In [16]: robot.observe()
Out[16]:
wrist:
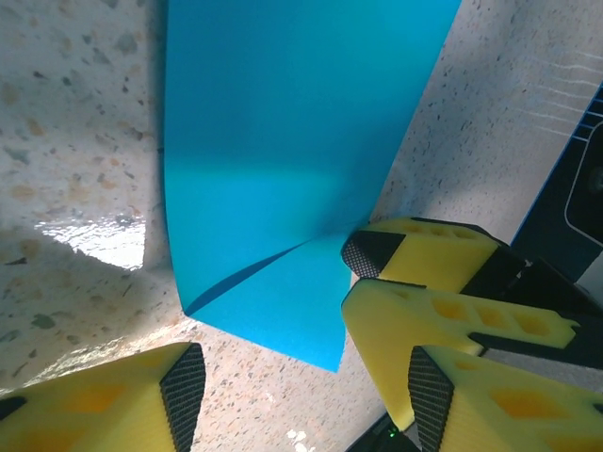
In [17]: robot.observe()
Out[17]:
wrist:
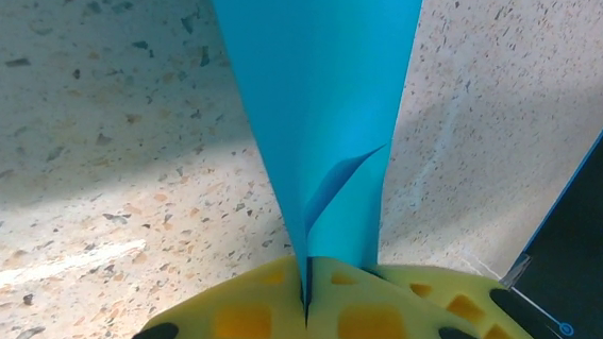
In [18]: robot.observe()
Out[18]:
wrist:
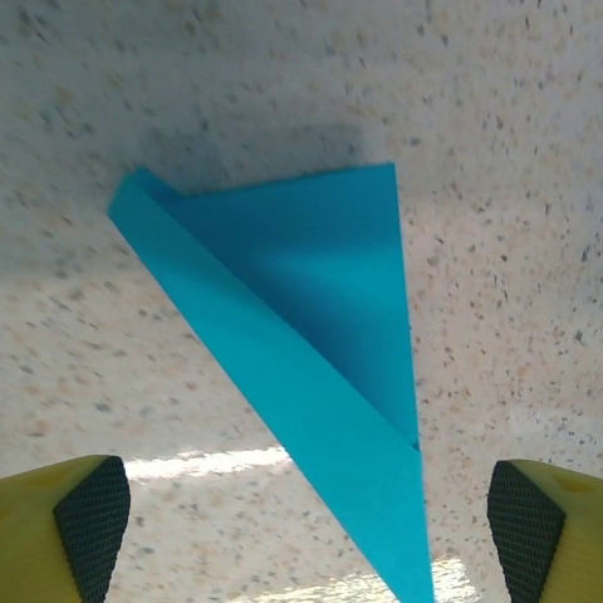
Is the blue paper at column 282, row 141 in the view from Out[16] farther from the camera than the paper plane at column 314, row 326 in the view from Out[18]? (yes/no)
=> no
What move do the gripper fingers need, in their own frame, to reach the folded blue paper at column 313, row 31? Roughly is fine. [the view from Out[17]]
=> right: 0 centimeters, up: 5 centimeters, forward: 3 centimeters
